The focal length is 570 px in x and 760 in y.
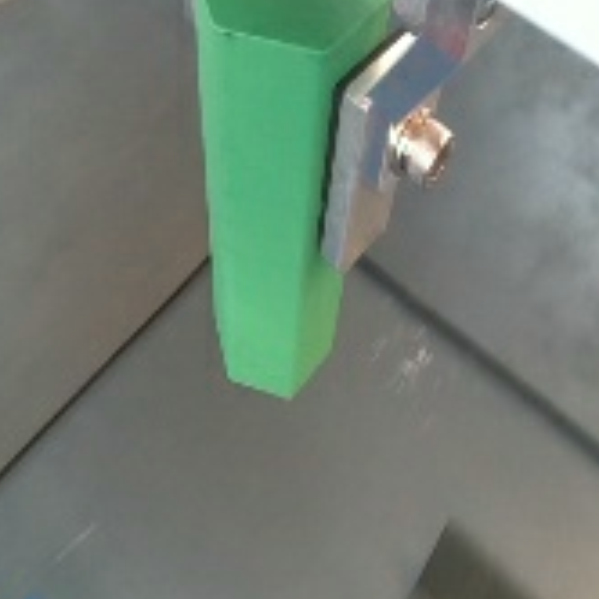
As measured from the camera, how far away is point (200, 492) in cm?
39.3

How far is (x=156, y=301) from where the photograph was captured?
45.6 cm

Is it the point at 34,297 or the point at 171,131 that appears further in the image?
the point at 171,131

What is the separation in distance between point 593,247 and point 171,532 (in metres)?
0.331

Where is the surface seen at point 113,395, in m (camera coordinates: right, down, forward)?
(-0.143, 0.055, 0.425)

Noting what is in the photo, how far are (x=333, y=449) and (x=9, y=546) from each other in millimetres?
229

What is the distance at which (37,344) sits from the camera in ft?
1.309

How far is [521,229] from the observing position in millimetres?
435

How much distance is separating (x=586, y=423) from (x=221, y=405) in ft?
0.855

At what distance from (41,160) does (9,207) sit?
0.116ft

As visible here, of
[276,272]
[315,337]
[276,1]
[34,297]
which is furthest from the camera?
[34,297]

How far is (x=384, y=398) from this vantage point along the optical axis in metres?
0.436

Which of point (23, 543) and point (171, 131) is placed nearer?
point (23, 543)

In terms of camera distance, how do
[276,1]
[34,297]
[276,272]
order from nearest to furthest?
[276,1]
[276,272]
[34,297]

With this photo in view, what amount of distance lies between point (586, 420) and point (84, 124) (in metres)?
0.401

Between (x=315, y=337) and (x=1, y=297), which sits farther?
(x=1, y=297)

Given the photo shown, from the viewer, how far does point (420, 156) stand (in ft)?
0.369

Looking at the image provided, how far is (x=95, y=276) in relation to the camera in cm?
42.4

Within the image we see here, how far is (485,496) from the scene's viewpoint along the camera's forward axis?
1.320ft

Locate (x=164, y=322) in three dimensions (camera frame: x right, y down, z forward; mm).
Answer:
(-112, 14, 459)

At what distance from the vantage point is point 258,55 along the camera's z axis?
0.112m

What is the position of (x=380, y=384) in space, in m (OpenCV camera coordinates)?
(0.061, 0.049, 0.441)

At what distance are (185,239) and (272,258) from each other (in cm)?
33.6
